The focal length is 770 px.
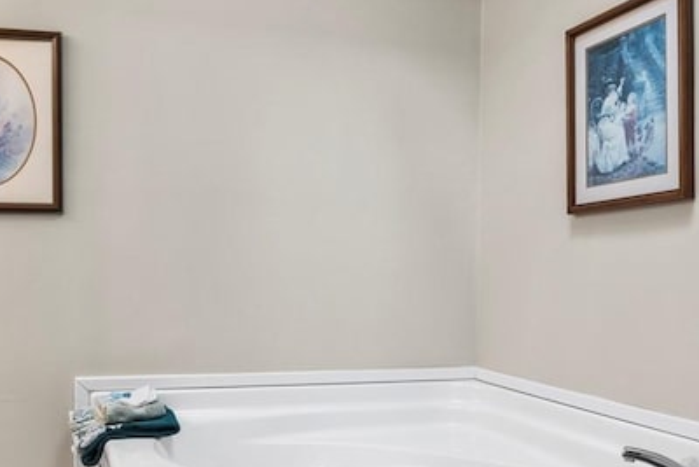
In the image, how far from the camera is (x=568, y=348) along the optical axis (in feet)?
7.43

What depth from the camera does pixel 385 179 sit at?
2.67 m

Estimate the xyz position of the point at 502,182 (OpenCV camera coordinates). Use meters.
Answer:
(0.51, -0.17, 2.64)

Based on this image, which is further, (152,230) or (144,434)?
(152,230)

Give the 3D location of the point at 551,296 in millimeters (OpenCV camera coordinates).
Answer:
(600, 189, 2356)

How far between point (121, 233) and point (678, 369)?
1.61m

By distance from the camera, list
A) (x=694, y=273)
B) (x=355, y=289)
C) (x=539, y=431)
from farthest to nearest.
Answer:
1. (x=355, y=289)
2. (x=539, y=431)
3. (x=694, y=273)

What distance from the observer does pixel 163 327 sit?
241cm

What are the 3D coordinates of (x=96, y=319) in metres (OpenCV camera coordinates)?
(-0.80, 0.27, 2.35)

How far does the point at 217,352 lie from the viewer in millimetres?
2460

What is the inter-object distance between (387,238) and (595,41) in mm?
911

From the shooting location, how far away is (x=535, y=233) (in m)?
2.45

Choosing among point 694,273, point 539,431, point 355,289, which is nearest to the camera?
point 694,273

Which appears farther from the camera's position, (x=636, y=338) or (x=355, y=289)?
(x=355, y=289)

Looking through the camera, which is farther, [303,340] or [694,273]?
[303,340]

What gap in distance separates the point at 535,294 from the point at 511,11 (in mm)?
945

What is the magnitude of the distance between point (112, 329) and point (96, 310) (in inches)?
3.1

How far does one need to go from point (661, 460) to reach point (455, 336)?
1.09m

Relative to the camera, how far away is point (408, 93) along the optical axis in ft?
8.84

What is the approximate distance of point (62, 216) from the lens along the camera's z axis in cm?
232

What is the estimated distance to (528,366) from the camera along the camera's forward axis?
2.45 meters

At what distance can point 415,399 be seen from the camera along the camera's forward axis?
2.62 m

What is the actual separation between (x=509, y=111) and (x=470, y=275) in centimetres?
58
